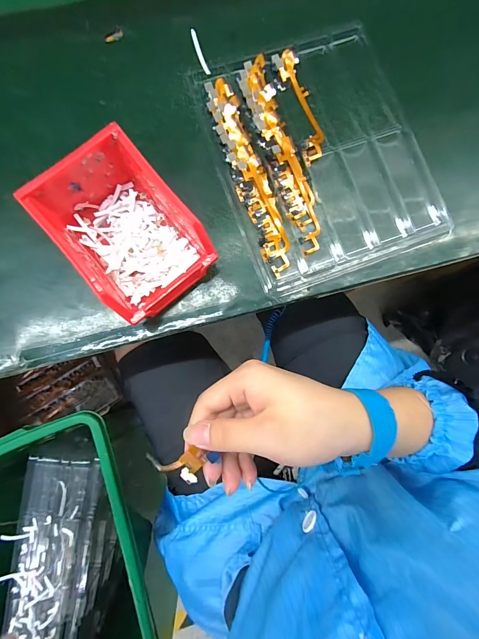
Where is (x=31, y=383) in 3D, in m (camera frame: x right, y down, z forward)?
(-0.545, 0.169, 0.846)

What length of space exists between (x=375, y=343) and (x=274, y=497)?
0.26 m

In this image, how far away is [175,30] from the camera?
1.205 ft

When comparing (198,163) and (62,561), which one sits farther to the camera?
(62,561)

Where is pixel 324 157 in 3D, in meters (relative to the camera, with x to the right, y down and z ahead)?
(0.096, -0.183, 0.363)

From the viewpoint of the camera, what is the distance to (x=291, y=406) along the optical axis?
201mm

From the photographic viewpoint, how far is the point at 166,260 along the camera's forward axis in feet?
1.10

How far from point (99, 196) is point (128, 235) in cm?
4.8

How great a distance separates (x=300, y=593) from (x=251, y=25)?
1.838 ft

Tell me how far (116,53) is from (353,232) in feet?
1.12

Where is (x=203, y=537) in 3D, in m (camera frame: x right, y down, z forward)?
(-0.045, 0.272, 0.402)

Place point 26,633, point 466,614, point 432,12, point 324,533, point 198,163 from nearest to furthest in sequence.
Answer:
point 466,614 < point 324,533 < point 198,163 < point 432,12 < point 26,633

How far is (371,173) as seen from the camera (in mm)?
361

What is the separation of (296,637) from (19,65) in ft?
1.93

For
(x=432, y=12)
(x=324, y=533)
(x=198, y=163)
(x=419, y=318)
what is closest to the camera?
(x=324, y=533)

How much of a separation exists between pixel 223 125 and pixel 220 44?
4.09 inches

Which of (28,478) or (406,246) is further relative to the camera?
(28,478)

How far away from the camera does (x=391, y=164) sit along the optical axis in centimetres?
36.2

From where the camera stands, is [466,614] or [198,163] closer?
[466,614]

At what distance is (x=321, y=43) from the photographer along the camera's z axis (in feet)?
1.25

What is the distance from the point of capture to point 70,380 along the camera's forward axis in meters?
0.86

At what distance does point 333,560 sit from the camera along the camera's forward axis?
24.1cm

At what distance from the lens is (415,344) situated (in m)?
1.06
